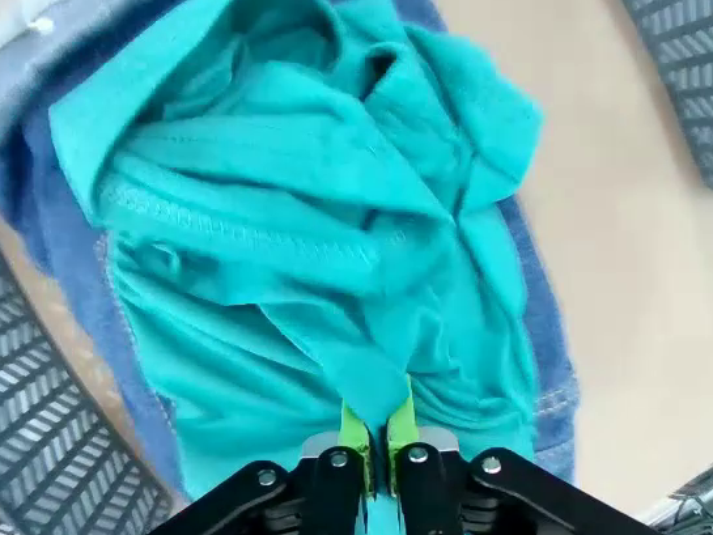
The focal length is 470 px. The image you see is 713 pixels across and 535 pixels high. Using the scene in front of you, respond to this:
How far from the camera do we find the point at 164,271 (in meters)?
0.148

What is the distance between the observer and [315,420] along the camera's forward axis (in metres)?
0.150

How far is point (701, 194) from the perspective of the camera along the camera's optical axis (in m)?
0.242

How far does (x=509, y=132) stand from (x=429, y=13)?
2.38 inches

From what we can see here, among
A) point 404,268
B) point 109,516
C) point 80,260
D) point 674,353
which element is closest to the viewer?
point 404,268

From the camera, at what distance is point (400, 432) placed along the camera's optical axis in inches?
4.69

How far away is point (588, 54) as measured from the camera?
0.225 meters

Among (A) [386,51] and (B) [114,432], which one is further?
(B) [114,432]

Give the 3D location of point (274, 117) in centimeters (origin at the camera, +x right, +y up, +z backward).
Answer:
(-2.3, 4.2, -12.5)

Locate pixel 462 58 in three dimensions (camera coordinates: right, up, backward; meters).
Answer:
(0.040, 0.080, -0.166)

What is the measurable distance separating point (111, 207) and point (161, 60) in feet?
0.136

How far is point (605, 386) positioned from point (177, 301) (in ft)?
0.865

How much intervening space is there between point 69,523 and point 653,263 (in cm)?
37.7

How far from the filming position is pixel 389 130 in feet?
0.484

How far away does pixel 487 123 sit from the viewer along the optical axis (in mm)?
172

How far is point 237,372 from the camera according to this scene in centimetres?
15.1

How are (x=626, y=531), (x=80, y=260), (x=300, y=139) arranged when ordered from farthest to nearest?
(x=80, y=260), (x=300, y=139), (x=626, y=531)

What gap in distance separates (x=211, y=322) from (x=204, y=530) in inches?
2.88

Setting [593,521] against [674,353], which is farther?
[674,353]

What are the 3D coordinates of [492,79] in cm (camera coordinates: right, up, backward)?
(5.3, 7.4, -17.0)

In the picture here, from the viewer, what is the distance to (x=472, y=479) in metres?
0.097

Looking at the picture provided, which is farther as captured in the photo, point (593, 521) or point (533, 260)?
point (533, 260)
